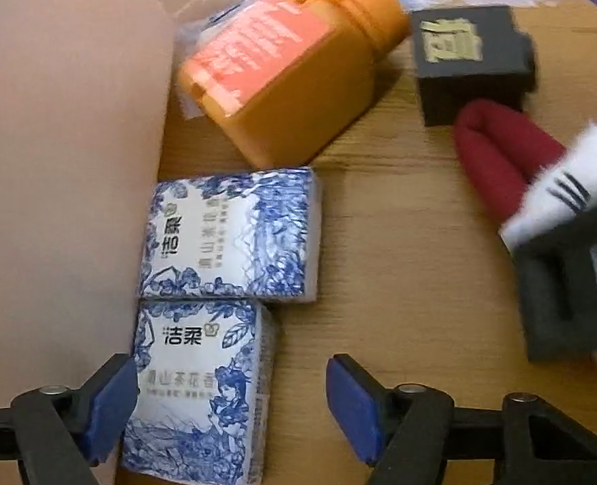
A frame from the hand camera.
viewer distance to the orange bottle located at 288,69: 16.4cm
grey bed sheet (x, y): no grey bed sheet in view
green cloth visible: no
the black box located at 473,63 camera depth: 16.3cm
